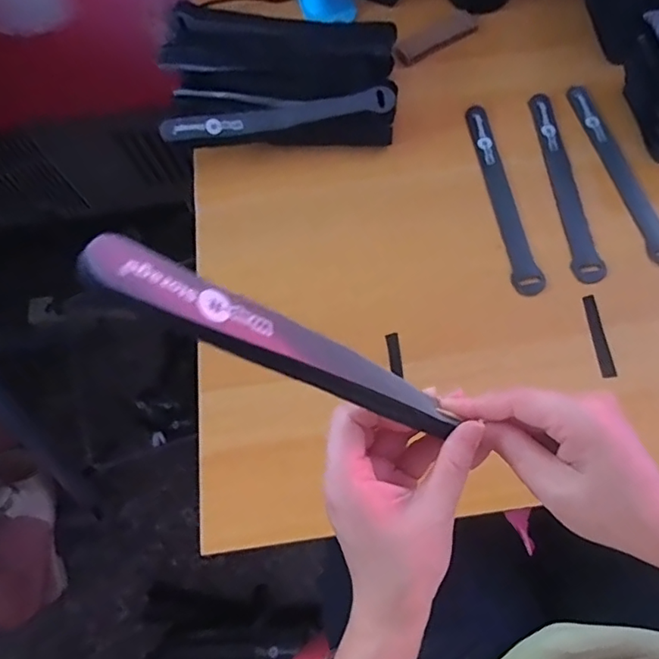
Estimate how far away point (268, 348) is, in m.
0.23
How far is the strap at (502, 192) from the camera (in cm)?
46.5
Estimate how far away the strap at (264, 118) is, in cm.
47.1
